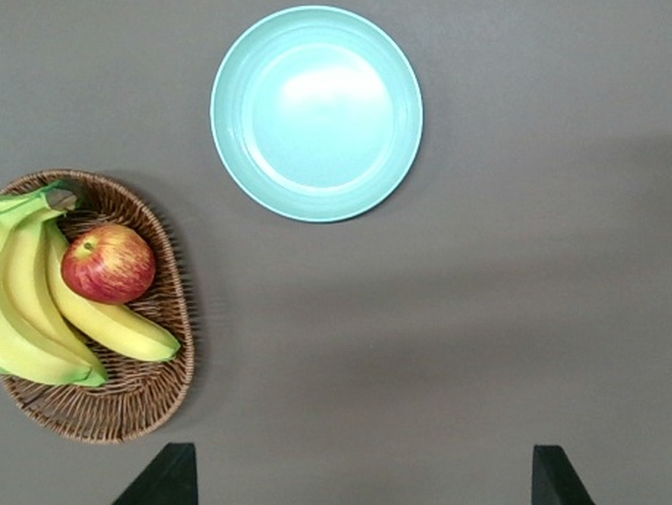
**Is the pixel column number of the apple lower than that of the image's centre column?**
yes

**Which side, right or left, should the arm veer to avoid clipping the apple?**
right

